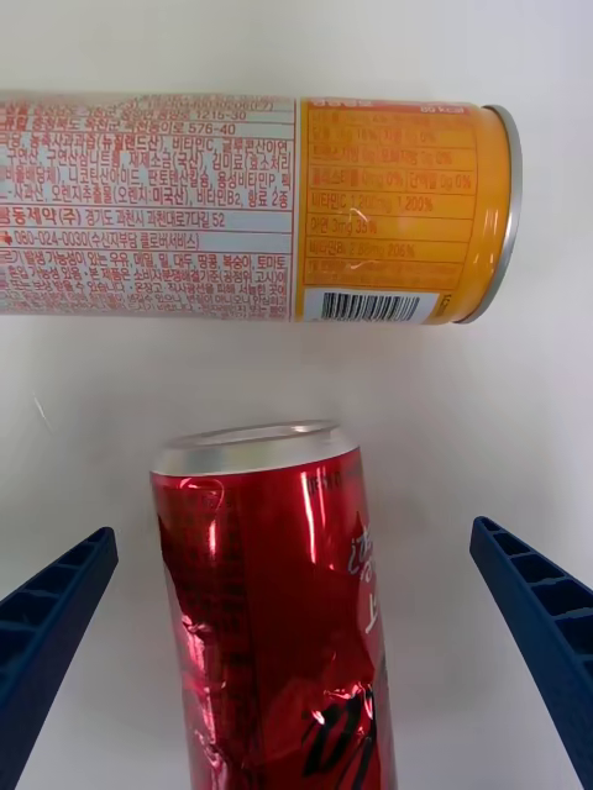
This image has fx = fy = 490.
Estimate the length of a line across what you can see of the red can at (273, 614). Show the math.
True size ≈ 4.7 cm
Opposite edges: (173, 627), (377, 601)
Apparent size = √((377 − 173)² + (627 − 601)²) = 206 px
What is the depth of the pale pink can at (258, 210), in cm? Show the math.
True size ≈ 4.7 cm
Opposite edges: (256, 319), (261, 98)
Apparent size = √((261 − 256)² + (319 − 98)²) = 221 px
Depth = focal length × true size ÷ apparent size = 490 × 4.7 ÷ 221 = 10.4 cm
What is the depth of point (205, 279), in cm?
10.5
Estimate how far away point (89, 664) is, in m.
0.150
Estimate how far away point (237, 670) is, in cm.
10.0
